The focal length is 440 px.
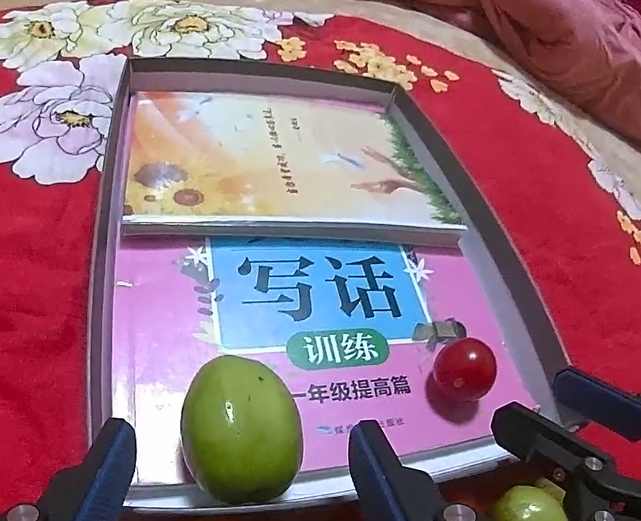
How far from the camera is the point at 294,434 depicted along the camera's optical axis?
14.2 cm

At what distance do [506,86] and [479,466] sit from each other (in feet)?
1.559

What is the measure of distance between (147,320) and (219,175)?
0.100m

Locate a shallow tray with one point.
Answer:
[105,282]

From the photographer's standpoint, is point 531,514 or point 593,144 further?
point 593,144

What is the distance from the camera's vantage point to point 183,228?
21.9 centimetres

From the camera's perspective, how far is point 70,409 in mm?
153

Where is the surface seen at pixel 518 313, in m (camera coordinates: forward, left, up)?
(0.245, -0.119, -0.028)

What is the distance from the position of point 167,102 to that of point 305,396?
22.5cm

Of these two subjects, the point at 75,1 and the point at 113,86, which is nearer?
the point at 113,86

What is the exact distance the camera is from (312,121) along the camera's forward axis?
0.319m

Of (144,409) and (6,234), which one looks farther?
(6,234)

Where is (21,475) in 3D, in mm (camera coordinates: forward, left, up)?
(128, 114, -82)

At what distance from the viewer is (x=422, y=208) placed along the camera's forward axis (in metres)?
0.277

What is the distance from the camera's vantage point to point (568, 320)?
0.897 feet

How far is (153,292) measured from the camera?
199mm

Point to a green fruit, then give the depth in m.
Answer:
(241,430), 0.133 m

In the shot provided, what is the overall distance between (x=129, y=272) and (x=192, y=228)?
0.131 feet

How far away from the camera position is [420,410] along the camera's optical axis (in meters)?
0.198
